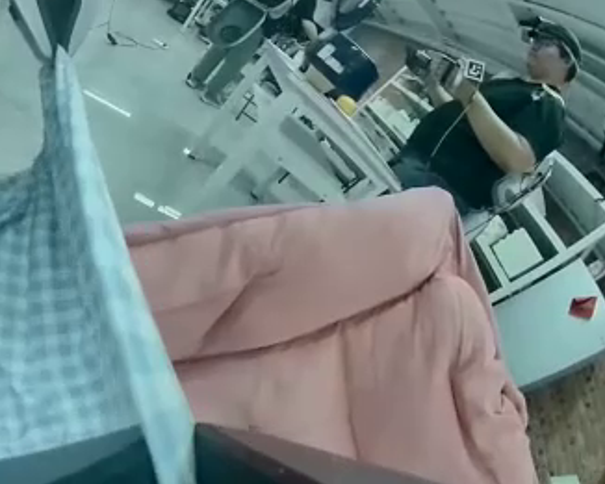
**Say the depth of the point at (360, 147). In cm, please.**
Roughly 100.0 centimetres.

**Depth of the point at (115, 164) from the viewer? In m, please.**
Roughly 1.068 metres.

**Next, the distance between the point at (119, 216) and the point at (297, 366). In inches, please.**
Roughly 36.5 inches.

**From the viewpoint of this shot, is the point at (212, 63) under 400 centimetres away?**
Yep.

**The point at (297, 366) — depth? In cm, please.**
Roughly 37.4 centimetres.

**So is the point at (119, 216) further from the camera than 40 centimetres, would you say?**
Yep.

